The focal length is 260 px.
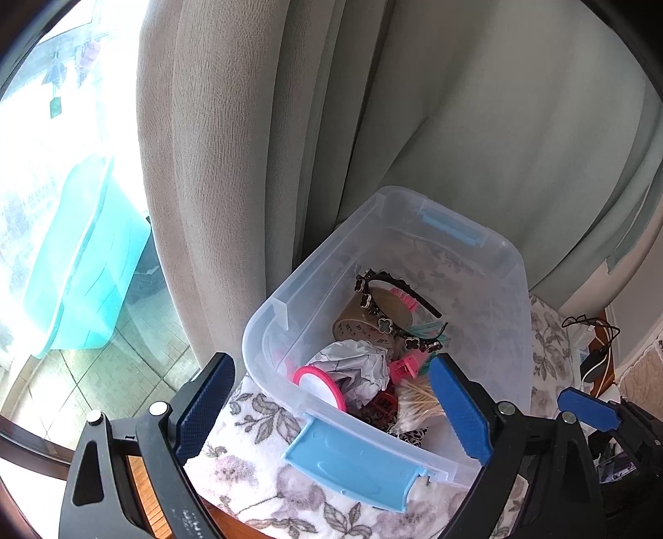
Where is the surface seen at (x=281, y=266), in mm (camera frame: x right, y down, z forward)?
(-57, -22, 295)

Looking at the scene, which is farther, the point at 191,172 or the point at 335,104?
the point at 335,104

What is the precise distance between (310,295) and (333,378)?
3.19 inches

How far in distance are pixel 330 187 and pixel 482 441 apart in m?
0.46

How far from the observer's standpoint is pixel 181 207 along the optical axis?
15.5 centimetres

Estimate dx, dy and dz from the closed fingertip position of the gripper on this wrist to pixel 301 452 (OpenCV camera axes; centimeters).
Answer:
(-1.8, 7.0, 0.4)

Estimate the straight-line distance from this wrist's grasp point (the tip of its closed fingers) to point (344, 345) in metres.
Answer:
0.11

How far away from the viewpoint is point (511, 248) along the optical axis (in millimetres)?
270

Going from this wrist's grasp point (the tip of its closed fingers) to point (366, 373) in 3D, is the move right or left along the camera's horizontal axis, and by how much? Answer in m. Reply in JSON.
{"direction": "right", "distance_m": 0.032}

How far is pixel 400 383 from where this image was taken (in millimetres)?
237

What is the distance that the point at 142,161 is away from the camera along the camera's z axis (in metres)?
0.13

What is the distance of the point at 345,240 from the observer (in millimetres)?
227

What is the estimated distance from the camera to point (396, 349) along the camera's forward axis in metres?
0.26

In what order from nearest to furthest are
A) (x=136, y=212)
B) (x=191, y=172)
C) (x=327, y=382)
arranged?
1. (x=191, y=172)
2. (x=327, y=382)
3. (x=136, y=212)

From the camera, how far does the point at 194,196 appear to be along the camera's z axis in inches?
5.84

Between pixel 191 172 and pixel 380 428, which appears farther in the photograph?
pixel 380 428

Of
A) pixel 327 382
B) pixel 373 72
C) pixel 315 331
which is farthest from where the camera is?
pixel 373 72

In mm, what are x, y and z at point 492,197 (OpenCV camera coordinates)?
(288, -155, 366)

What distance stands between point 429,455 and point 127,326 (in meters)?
1.21

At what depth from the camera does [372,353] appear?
0.23 metres

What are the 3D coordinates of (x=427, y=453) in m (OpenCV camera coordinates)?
(0.054, 0.092, 0.109)

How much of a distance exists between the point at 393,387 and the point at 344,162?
0.37m

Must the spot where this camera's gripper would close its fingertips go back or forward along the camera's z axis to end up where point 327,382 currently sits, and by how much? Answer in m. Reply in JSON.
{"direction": "forward", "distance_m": 0.074}

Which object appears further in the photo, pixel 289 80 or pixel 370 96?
pixel 370 96

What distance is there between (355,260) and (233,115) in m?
0.20

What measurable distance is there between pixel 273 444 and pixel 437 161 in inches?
18.85

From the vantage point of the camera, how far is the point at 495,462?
0.05 meters
